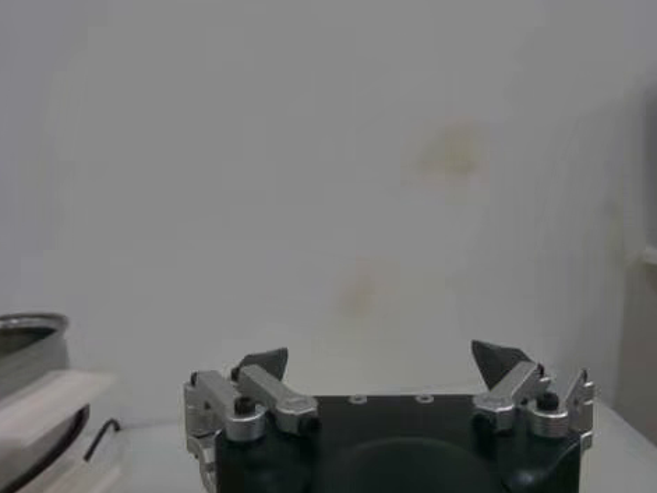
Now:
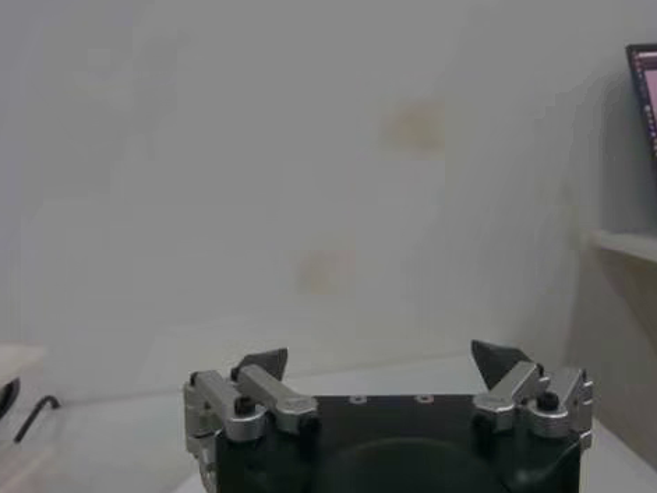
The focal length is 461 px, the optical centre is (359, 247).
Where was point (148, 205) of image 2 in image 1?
[198, 237]
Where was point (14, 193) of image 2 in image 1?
[80, 230]
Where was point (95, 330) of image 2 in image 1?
[152, 355]
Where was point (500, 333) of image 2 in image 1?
[545, 353]
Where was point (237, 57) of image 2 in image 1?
[278, 95]
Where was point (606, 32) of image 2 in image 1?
[641, 47]
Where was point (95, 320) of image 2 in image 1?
[151, 346]
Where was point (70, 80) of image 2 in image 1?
[128, 125]
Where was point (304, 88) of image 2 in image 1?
[341, 120]
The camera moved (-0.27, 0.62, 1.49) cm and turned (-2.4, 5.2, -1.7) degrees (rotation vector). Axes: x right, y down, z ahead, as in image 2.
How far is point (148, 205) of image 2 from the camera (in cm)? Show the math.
Same point in image 1: (198, 237)
Lens distortion: small
With the camera's turn undone = (198, 237) rotated by (2.4, -5.2, 1.7) degrees = (150, 211)
Parallax in y = 211 - 205 = 6 px, too small to triangulate
Depth by eye: about 56.6 cm
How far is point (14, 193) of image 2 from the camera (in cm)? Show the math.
Same point in image 1: (80, 230)
Lens distortion: small
With the camera's turn undone = (80, 230) rotated by (2.4, -5.2, 1.7) degrees = (19, 199)
Parallax in y = 199 - 193 = 6 px, too small to triangulate
Depth by eye: about 54.2 cm
